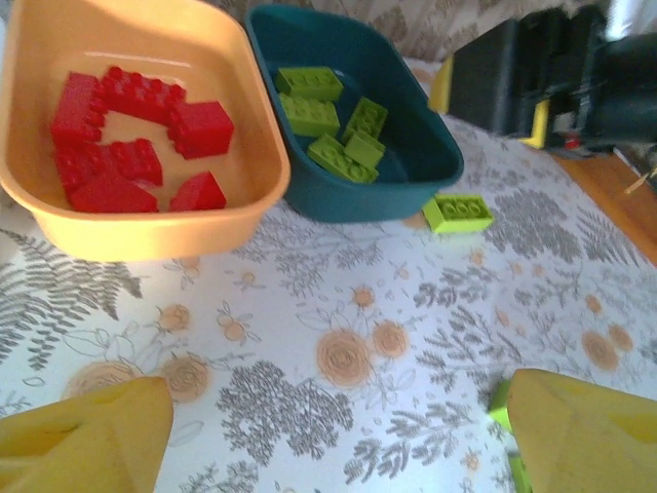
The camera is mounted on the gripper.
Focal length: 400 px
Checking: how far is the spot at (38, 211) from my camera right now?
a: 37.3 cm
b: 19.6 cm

b

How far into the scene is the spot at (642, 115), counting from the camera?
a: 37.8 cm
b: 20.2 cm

b

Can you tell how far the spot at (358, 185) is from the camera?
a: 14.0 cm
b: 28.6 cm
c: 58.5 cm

b

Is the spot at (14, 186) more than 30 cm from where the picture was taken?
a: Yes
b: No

b

